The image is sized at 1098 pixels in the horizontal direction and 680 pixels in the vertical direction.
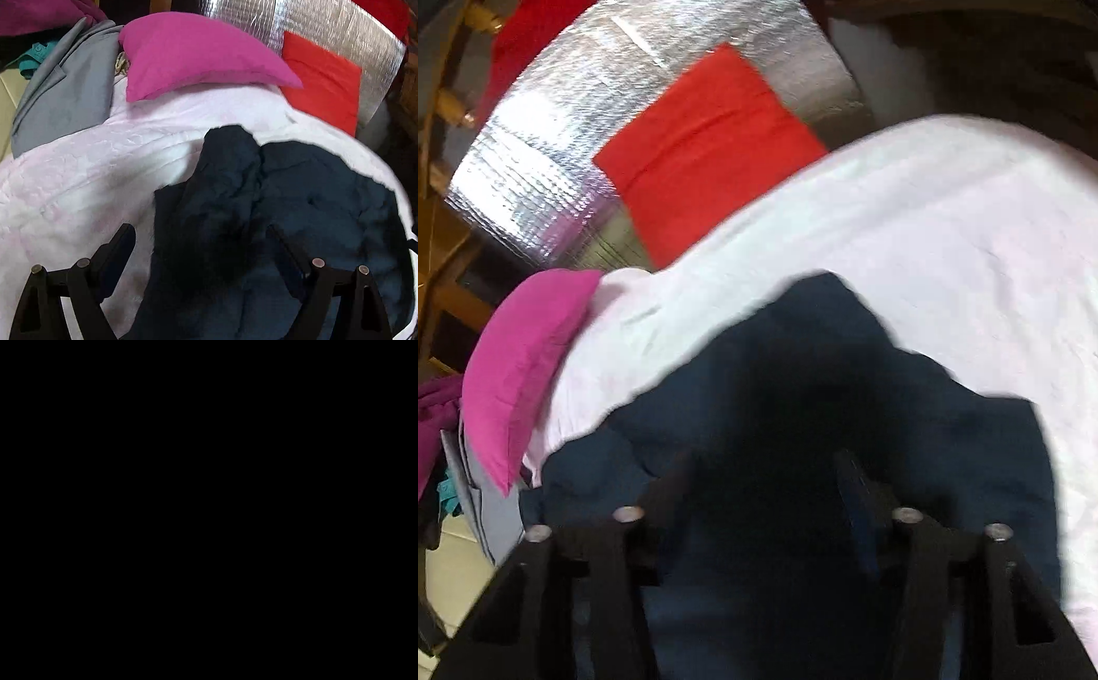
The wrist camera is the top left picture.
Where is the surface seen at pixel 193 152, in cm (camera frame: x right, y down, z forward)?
(-2.7, -3.1, 31.0)

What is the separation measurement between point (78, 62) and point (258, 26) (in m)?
0.707

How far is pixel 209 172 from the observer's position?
0.665 feet

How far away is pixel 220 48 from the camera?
0.300 metres

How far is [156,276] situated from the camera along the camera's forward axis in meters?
0.127

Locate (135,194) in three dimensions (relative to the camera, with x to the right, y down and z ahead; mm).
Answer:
(-101, 34, 234)

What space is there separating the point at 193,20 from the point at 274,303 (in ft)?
1.658

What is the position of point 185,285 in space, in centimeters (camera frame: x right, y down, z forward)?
(-1.7, 8.8, 11.7)

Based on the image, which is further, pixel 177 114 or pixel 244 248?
pixel 177 114

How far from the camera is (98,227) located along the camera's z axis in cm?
18.9

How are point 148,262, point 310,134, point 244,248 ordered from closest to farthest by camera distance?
point 244,248, point 148,262, point 310,134

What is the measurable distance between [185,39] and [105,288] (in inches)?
14.79

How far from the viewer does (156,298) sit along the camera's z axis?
109 millimetres

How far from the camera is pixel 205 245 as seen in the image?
140mm

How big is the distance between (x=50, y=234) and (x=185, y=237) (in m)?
0.190

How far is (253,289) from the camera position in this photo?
0.116m

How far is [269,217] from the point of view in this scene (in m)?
0.172

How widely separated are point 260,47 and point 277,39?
1.346 ft

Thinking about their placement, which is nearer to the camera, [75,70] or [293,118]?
[75,70]

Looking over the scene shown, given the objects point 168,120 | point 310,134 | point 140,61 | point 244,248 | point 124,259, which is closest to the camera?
point 124,259

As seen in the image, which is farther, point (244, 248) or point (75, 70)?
point (75, 70)

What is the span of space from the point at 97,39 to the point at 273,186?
516 millimetres

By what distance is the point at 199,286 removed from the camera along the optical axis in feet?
0.384
